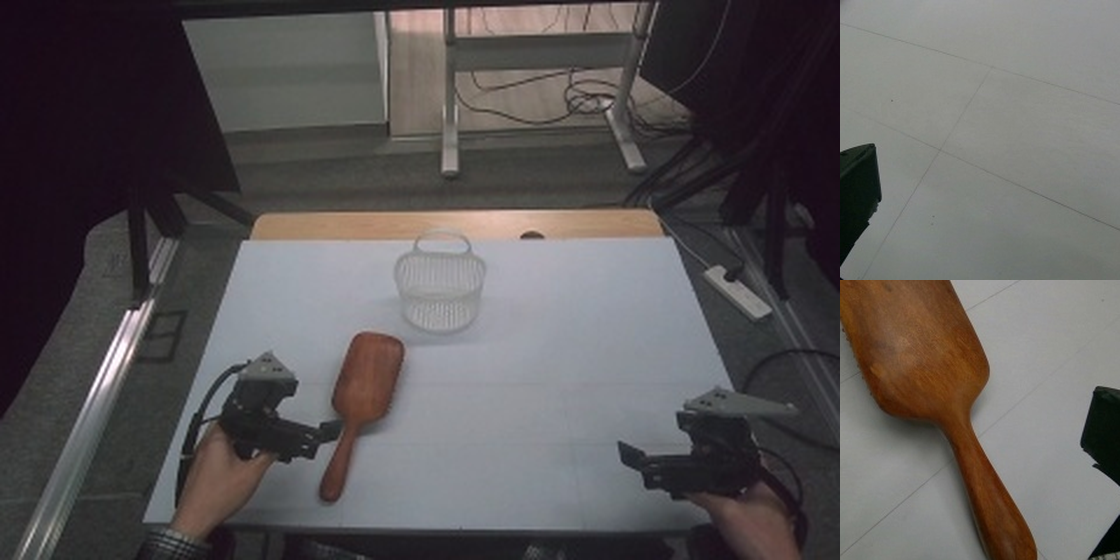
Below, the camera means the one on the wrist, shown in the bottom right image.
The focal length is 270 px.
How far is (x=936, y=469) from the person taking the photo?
6.98 inches

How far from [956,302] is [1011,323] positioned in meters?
0.080

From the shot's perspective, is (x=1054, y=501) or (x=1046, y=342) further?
(x=1046, y=342)

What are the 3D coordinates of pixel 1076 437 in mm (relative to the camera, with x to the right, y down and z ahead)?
(75, 14, 225)

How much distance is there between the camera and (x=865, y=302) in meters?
0.153

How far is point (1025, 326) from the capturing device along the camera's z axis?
252 mm

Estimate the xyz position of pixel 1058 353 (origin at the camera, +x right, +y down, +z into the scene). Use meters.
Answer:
(0.069, -0.060, 0.252)

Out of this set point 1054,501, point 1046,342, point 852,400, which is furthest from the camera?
point 1046,342

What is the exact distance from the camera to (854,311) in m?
0.152

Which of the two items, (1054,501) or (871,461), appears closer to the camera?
(871,461)

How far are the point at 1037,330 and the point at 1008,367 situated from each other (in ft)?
0.179

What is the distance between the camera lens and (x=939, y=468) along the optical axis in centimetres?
17.8

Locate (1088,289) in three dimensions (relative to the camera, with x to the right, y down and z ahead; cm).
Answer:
(11.3, -13.8, 30.0)

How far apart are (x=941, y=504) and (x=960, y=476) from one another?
2.4cm

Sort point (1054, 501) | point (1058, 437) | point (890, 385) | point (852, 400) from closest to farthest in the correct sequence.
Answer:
point (890, 385), point (852, 400), point (1054, 501), point (1058, 437)

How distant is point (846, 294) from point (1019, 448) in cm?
15.8

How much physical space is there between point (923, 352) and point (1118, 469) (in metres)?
0.118

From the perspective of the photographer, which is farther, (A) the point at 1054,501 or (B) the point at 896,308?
(A) the point at 1054,501

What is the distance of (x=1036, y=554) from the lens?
0.547ft

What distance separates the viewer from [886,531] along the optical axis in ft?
0.501

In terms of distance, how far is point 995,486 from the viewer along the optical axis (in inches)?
6.45

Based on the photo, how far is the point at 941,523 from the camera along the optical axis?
165 mm

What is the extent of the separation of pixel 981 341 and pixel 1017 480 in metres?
0.118
